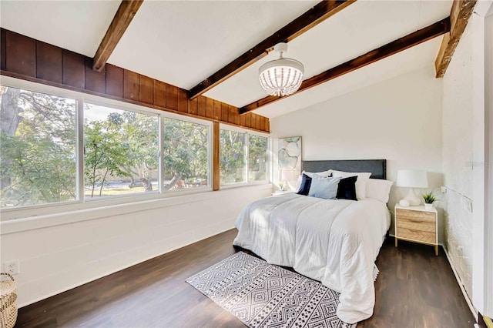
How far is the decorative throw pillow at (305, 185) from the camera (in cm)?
362.3
